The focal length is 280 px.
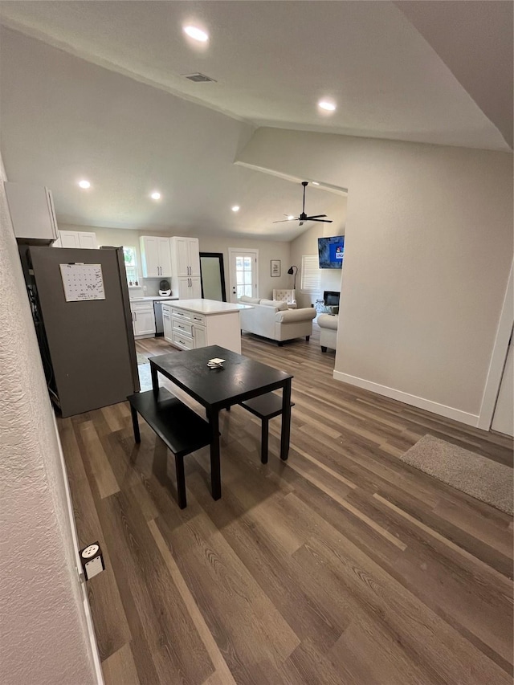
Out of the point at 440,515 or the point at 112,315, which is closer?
the point at 440,515

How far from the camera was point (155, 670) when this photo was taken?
1.03 metres

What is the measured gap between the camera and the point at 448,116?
1.83 m

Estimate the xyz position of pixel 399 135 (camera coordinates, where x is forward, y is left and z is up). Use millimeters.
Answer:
(2473, -1273, 1851)

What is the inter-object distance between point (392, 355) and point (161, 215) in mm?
5084

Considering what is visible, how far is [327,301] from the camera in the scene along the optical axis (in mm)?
7734

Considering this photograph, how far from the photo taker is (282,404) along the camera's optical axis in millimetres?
2082

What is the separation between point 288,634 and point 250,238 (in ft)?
25.5

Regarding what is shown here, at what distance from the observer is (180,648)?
42.8 inches

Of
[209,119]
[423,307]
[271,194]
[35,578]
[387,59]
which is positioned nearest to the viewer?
[35,578]

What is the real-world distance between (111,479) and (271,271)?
7.36 m

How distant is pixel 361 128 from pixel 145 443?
3.42m

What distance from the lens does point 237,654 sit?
107 centimetres

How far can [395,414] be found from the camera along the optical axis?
9.27 feet

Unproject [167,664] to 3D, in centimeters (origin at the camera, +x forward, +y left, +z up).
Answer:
(104, 34, -121)

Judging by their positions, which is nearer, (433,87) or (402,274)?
(433,87)

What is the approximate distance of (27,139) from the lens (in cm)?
333

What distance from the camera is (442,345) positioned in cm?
275

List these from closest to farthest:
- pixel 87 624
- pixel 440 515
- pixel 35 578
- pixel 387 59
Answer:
pixel 35 578
pixel 87 624
pixel 387 59
pixel 440 515

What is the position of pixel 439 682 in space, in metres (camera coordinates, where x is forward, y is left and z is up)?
(1.01, -0.67, -1.24)

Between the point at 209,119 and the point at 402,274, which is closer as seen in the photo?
the point at 402,274

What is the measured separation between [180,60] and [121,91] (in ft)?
4.68

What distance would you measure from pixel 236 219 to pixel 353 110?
4644 millimetres
